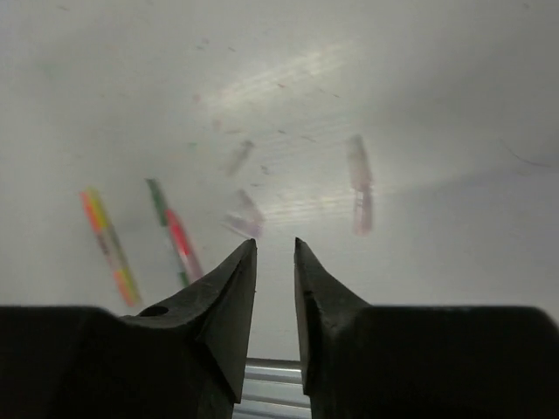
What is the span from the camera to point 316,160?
0.797ft

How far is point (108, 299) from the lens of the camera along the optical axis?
1.333ft

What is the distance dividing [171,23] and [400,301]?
26.7cm

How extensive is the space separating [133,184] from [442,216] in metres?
0.27

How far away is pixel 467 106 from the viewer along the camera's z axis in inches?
7.70

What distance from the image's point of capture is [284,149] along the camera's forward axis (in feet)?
0.82

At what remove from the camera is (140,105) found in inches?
11.34

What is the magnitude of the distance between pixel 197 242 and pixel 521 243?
24.9cm

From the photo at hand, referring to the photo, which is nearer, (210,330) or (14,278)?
(210,330)

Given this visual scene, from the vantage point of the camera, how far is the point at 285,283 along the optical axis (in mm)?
292

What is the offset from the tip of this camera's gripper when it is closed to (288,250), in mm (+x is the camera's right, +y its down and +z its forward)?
(7, 17, 130)

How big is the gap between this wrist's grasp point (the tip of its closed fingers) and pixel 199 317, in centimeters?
8.0

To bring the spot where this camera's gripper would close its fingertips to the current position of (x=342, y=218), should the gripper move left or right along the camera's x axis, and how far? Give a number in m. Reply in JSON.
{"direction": "right", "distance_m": 0.046}

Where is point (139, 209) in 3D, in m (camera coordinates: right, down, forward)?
(-0.142, 0.002, 0.332)

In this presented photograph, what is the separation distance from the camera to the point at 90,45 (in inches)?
11.31

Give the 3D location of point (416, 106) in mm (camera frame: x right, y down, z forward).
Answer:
(78, -61, 207)

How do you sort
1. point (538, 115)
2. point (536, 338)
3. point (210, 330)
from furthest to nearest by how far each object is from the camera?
point (538, 115), point (210, 330), point (536, 338)

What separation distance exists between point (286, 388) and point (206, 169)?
226 mm

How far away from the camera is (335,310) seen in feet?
0.25

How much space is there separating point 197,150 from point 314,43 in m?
0.12

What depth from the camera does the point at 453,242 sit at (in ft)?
0.74

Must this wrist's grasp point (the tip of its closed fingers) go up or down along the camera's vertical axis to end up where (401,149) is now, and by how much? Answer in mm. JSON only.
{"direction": "up", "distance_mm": 55}

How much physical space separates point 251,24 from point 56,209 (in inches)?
12.29

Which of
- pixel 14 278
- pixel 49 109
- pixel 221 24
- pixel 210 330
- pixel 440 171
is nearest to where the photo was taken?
pixel 210 330

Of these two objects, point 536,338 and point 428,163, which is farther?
point 428,163

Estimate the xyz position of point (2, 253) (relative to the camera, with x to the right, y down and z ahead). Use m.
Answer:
(-0.394, 0.064, 0.471)

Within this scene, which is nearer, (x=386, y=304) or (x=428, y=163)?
(x=428, y=163)
